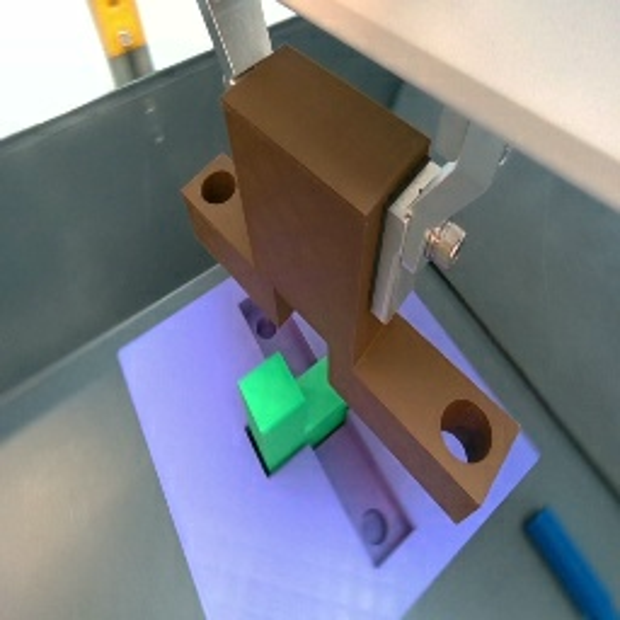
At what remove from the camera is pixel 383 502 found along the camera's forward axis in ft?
0.892

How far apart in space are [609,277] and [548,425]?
105mm

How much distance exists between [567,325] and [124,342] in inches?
15.83

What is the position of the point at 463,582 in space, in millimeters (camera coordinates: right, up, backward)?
(120, -154, -281)

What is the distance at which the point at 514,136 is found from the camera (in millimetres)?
66

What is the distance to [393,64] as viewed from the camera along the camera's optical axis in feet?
0.251

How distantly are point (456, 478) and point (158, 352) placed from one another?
9.28 inches

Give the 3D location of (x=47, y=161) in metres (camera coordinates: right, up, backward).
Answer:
(-0.192, 0.084, -0.280)

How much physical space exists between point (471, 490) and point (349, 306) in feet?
0.223

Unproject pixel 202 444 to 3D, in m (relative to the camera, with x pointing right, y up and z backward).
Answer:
(-0.072, -0.072, -0.269)

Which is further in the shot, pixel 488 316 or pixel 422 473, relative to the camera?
pixel 488 316

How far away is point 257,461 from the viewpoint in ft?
0.867

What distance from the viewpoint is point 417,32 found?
0.229 ft

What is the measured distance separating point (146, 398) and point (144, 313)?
114mm

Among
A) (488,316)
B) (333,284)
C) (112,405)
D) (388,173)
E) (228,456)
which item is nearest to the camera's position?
(388,173)

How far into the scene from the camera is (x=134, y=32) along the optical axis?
31.8 centimetres

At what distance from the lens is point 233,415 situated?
27.8 cm

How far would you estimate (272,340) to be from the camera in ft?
1.082

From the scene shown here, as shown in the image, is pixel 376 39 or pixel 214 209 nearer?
pixel 376 39

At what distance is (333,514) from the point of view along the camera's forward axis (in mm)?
250

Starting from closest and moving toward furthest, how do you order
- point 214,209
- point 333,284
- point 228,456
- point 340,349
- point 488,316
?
point 333,284
point 340,349
point 214,209
point 228,456
point 488,316

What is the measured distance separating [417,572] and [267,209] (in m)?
0.199

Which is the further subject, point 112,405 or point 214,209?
point 112,405
